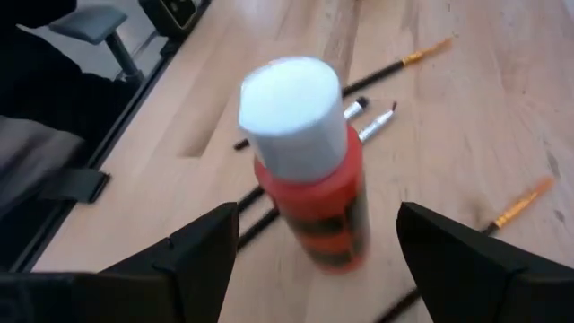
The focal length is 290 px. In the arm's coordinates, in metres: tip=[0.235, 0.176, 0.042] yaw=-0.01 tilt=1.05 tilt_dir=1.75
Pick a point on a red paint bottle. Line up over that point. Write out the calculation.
Red paint bottle: pixel (326, 216)
Going straight down, the gripper lands at: (317, 211)
Gap right in the picture ≈ 0.005 m
Gap up in the picture ≈ -0.009 m
Picture right, in the arm's axes = (cos(yaw), sin(yaw)) = (cos(-0.01), sin(-0.01)) = (1.000, -0.010)
Picture up, in the arm's axes = (-sin(yaw), cos(yaw)) = (0.010, 1.000)
Move = gap right × picture right + gap up × picture up = 0.005 × (1.000, -0.010) + (-0.009) × (0.010, 1.000) = (0.005, -0.009) m
Goal = tip + move = (0.235, 0.176) + (0.005, -0.009) = (0.240, 0.167) m
Length of the move = √(0.005² + (-0.009)²) = 0.010 m
Lined up before the move (within 0.02 m)? 0.010 < 0.02, so yes
